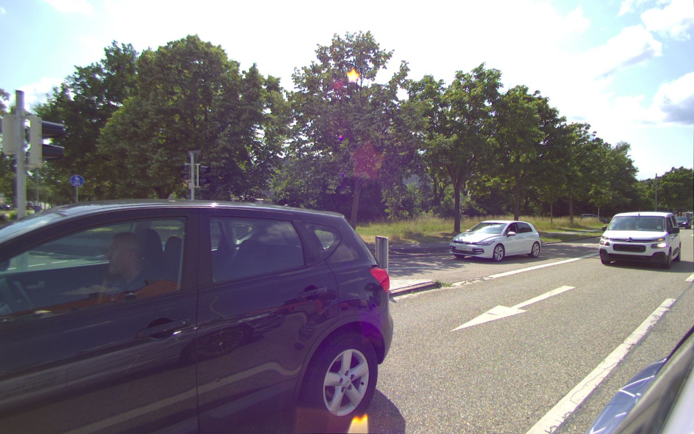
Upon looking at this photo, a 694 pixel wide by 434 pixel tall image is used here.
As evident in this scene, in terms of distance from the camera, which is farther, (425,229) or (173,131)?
(425,229)

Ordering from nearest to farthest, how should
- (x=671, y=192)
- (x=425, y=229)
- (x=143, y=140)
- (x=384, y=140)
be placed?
(x=384, y=140)
(x=143, y=140)
(x=425, y=229)
(x=671, y=192)

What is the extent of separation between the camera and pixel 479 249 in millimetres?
12454

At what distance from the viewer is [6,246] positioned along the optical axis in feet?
5.01

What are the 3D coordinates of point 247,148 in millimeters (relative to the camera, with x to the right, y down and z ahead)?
(-6696, -4412, 25359)

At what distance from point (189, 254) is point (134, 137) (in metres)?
21.2

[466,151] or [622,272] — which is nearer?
[622,272]

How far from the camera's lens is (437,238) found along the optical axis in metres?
20.5

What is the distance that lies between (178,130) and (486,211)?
41.1 metres

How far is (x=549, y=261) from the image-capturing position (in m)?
12.5

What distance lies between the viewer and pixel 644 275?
30.8ft

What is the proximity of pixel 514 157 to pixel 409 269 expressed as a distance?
25.8 m

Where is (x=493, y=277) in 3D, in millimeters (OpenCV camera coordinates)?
(3738, 1549, 8872)

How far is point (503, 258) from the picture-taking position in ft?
41.3

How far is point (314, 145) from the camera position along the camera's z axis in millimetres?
19372

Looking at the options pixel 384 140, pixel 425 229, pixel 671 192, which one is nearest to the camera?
pixel 384 140

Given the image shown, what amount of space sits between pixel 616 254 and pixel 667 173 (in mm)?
91451

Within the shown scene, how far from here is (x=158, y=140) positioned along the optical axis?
2017cm

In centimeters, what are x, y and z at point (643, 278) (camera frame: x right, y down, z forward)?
(748, 156, 891)

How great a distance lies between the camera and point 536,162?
98.0 ft

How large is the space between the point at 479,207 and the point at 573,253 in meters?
36.3

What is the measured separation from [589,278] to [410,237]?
12.1 metres

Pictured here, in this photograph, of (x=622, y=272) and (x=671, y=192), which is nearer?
(x=622, y=272)
